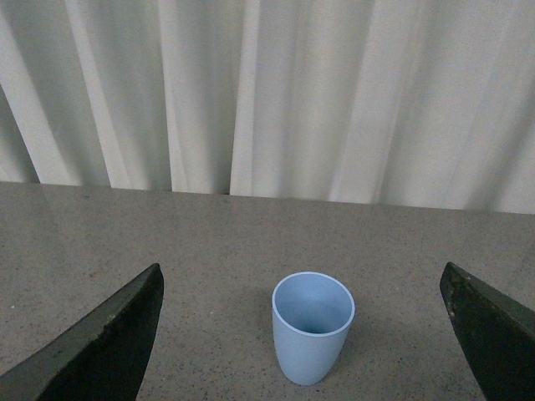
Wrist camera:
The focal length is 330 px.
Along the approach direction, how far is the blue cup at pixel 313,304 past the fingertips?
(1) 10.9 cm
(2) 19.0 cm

2

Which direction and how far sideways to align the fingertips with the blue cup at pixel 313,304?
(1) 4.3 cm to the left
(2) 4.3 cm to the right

2

